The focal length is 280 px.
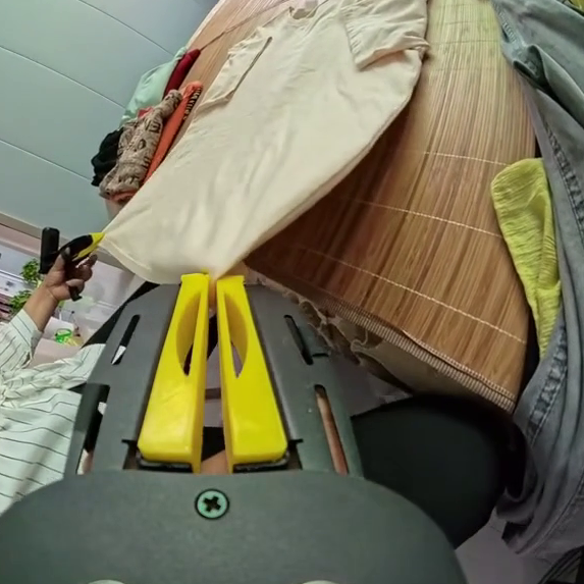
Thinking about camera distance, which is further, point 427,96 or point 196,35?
point 196,35

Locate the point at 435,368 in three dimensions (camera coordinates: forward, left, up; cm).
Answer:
(22.1, -12.1, -6.1)

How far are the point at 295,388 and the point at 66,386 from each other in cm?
45.7

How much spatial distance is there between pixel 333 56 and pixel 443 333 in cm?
46.8

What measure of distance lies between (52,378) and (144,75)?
1.368 m

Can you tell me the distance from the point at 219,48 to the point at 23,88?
55.64 inches

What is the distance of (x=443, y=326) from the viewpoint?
0.749ft

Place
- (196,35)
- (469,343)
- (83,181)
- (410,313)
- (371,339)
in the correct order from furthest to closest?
(83,181), (196,35), (371,339), (410,313), (469,343)

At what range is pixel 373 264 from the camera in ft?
0.938

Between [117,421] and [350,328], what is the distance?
0.276 meters

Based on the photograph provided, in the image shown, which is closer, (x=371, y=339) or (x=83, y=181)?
(x=371, y=339)

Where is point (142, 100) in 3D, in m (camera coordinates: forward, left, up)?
(0.930, 0.594, 0.838)

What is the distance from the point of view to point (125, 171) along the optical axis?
2.292 feet

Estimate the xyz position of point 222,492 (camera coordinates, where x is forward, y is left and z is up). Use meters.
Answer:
(0.046, 0.011, -0.039)

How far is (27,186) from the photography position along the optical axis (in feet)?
3.831

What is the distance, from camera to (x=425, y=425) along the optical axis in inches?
8.54

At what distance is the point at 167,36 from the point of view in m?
1.437

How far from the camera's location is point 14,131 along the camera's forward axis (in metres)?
0.981

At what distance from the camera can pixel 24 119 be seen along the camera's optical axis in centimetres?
100.2

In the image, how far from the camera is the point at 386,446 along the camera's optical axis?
0.729 feet

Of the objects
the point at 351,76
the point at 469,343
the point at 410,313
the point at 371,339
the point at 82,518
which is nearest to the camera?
the point at 82,518

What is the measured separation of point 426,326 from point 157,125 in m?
0.843

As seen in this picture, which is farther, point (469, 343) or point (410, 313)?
point (410, 313)
